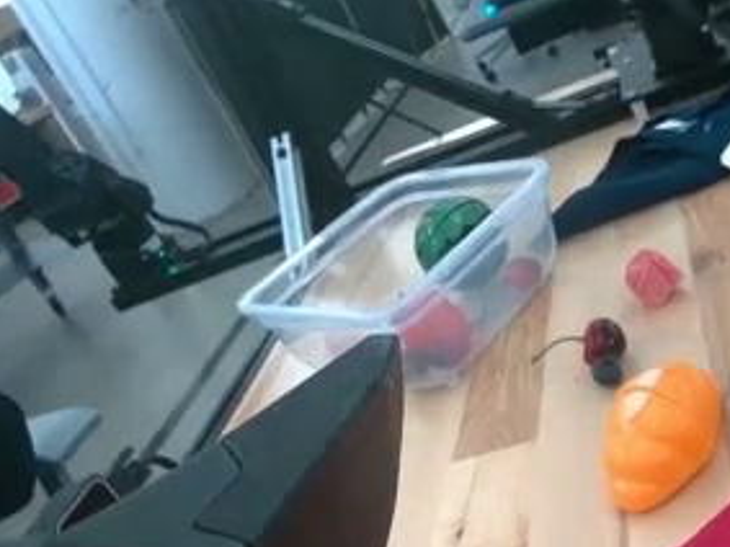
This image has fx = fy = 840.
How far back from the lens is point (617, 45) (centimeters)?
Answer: 81.1 centimeters
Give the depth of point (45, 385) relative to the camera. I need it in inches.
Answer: 150.7 inches
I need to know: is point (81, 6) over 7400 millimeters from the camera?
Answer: no
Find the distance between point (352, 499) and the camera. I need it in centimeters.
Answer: 8.4 centimeters
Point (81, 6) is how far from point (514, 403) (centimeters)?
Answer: 456.9 centimeters
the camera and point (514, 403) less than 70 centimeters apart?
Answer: yes
